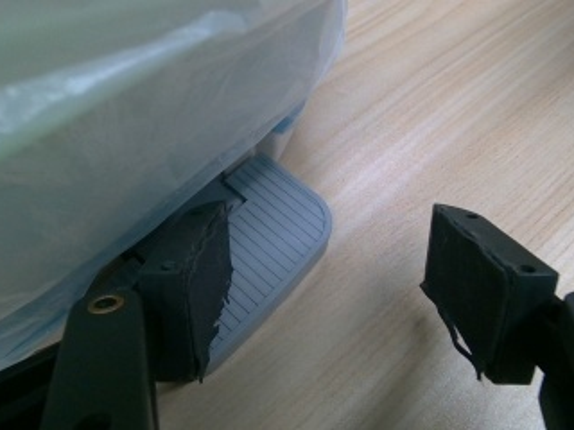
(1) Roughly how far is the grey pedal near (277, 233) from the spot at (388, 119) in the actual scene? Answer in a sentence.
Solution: It comes to 7.3 centimeters.
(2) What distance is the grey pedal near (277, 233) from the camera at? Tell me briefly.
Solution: 11.6 centimeters.
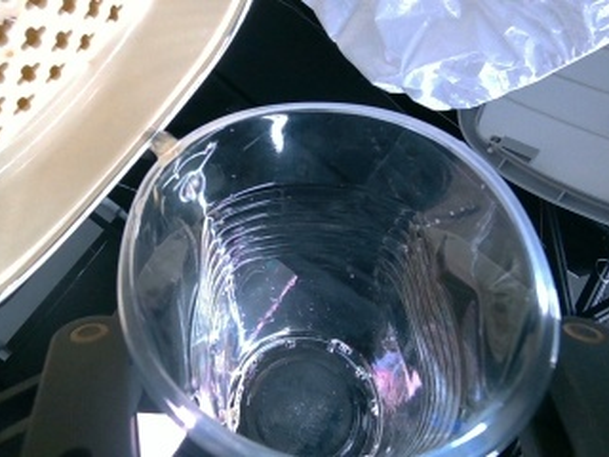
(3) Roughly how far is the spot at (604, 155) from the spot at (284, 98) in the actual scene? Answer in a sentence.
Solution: It comes to 145.0 centimeters.
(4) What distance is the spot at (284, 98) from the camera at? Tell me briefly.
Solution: 163.6 centimeters.
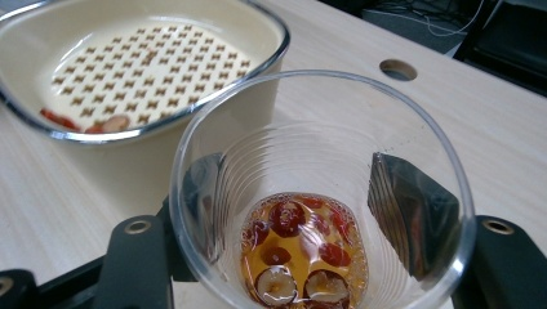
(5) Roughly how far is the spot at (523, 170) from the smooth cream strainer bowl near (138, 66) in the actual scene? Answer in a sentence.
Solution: It comes to 35.4 centimeters.
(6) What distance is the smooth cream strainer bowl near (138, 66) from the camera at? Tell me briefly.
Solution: 17.7 centimeters.
